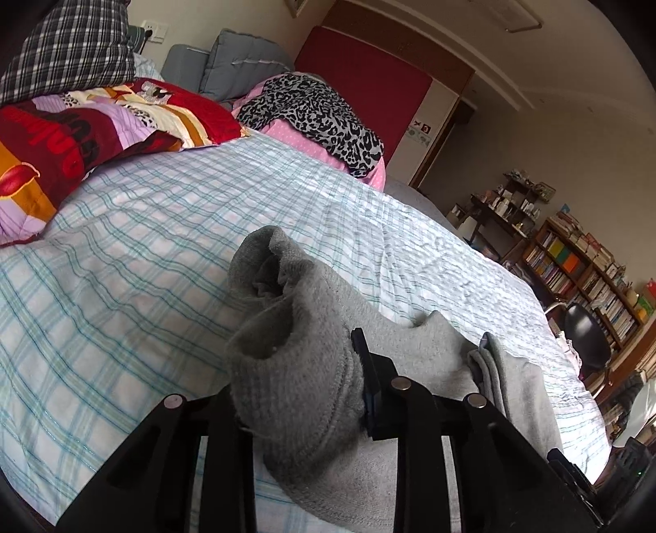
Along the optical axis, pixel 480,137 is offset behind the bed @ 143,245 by 3.410m.
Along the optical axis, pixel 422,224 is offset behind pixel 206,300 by 0.488m.
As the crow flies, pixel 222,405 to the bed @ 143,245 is 0.198m.
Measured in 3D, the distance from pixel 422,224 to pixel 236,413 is 0.710m.
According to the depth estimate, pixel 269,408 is 0.066m from the camera.
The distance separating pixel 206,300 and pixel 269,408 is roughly 0.150m.
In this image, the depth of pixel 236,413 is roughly 0.065m.
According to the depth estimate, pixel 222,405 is 0.067m from the camera.
